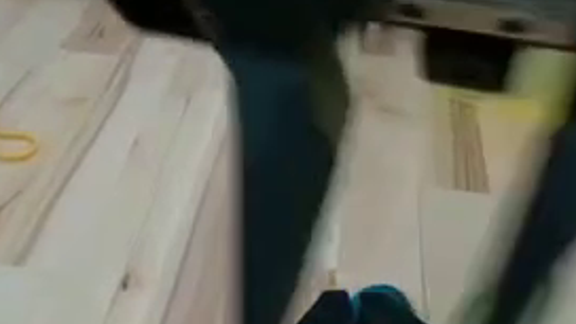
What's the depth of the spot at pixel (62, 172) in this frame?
40.1 centimeters

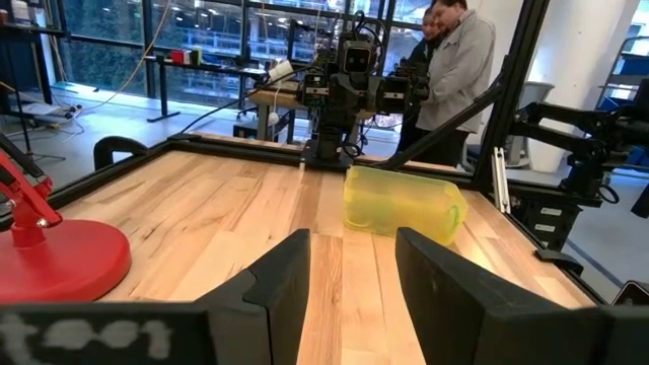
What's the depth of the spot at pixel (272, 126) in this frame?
231.1 centimeters

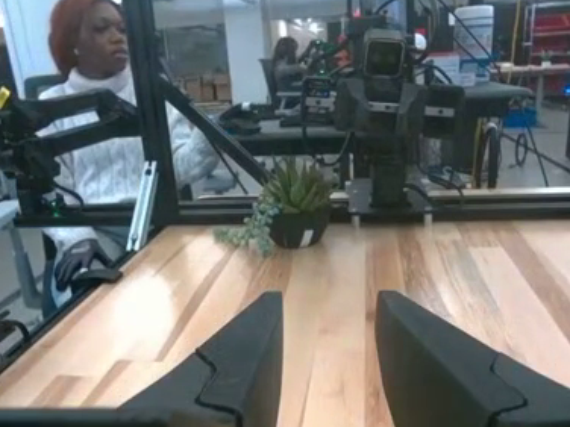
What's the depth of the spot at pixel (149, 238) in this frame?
75.0 centimeters

